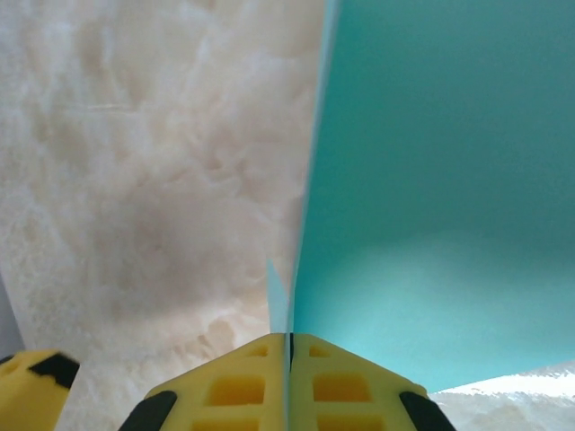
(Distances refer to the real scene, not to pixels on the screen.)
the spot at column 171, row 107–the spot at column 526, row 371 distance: 0.20 m.
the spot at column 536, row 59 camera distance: 0.10 m.
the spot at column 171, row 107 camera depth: 0.20 m.
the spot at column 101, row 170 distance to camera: 0.27 m.
